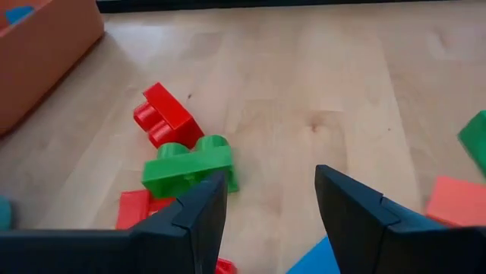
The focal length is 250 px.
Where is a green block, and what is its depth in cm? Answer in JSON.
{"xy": [179, 168], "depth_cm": 16.9}
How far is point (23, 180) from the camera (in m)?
0.22
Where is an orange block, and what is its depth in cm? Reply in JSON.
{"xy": [456, 208], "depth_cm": 14.1}
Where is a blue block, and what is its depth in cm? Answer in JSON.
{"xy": [317, 261], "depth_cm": 13.8}
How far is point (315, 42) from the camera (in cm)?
28.9
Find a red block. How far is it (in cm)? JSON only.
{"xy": [162, 117], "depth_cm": 20.5}
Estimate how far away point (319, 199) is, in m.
0.10
